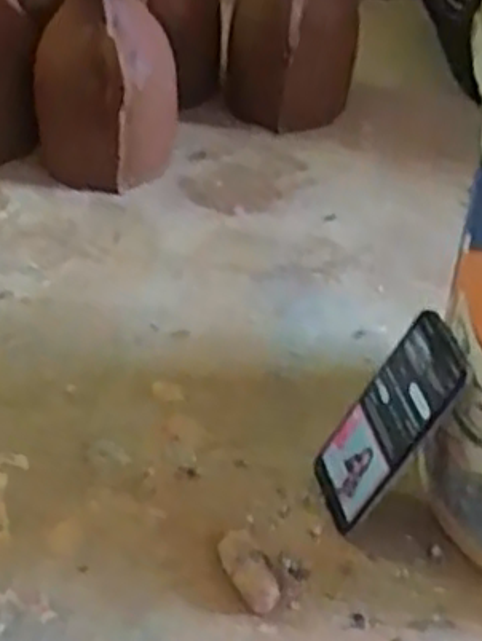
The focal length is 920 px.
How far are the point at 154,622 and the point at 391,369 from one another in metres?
0.24

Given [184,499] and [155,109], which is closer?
[184,499]

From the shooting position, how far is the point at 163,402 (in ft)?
2.47

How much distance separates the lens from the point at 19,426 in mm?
723

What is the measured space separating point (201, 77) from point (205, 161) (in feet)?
0.52

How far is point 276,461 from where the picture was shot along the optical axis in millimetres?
715

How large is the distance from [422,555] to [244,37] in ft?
2.47

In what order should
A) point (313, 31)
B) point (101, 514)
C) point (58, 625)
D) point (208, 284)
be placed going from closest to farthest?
1. point (58, 625)
2. point (101, 514)
3. point (208, 284)
4. point (313, 31)

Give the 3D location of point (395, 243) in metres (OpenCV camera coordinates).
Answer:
(0.157, -0.078, 0.971)

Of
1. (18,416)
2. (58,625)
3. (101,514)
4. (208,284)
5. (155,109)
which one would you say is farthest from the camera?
(155,109)

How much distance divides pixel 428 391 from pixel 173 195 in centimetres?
46.6

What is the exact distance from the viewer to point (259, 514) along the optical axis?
67.5cm

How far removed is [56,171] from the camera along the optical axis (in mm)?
998

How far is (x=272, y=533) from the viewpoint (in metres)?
0.66

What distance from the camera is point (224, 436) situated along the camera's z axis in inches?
28.87

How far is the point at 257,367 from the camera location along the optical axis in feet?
2.64

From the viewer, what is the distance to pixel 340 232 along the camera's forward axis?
97.4 cm

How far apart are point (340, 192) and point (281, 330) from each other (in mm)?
232

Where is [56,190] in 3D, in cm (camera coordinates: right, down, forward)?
(-19.7, -13.8, 99.0)

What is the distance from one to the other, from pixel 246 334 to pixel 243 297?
0.05 m

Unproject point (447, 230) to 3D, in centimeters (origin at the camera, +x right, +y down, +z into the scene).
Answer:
(20.5, -8.8, 95.1)

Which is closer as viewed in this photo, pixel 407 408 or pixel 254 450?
pixel 407 408

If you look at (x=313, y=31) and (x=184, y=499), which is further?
(x=313, y=31)
